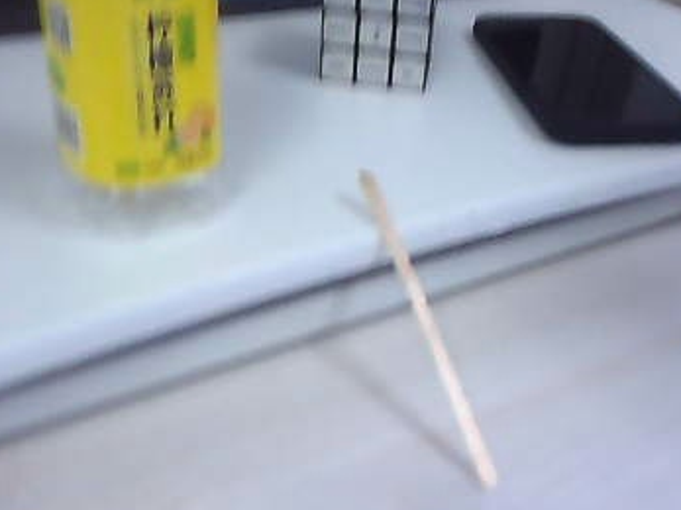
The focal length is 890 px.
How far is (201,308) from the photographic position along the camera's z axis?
0.330 meters

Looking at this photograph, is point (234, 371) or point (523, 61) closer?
point (234, 371)

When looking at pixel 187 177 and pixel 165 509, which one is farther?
pixel 187 177

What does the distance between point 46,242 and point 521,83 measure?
0.258 m

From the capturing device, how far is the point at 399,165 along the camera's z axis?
0.411m

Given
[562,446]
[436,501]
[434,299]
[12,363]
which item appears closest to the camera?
[12,363]

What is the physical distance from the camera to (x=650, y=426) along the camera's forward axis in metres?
0.356

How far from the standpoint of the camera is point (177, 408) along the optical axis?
0.350m

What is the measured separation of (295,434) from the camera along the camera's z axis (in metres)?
0.341

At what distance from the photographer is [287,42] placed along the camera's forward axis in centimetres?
53.0

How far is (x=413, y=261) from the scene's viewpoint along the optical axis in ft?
1.286

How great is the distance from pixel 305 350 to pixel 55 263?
110 mm

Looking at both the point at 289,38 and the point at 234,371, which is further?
the point at 289,38

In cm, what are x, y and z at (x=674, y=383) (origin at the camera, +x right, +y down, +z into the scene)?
(14.5, 5.6, 37.9)

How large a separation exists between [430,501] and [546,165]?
0.179 m

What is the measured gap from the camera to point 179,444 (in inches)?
13.15

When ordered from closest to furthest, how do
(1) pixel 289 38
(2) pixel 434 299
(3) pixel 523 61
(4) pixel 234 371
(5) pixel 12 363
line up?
(5) pixel 12 363 < (4) pixel 234 371 < (2) pixel 434 299 < (3) pixel 523 61 < (1) pixel 289 38

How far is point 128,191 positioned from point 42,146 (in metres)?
0.090

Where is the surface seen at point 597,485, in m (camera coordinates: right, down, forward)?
(0.097, 0.087, 0.327)

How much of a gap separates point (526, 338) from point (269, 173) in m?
0.137

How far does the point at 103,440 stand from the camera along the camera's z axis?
13.15 inches

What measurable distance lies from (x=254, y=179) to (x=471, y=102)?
5.57 inches

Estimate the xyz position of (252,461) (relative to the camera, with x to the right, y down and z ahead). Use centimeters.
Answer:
(-3.3, 7.7, 32.8)
